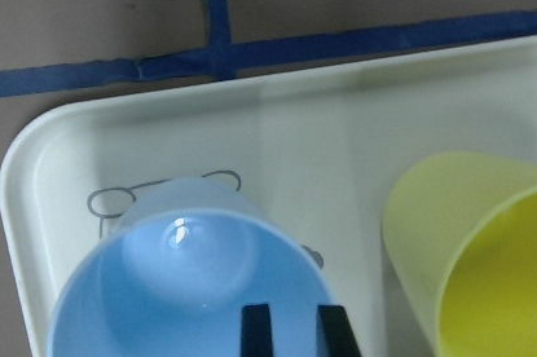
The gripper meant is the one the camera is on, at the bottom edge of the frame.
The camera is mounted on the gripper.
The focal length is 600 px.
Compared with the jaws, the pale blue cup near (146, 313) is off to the left.
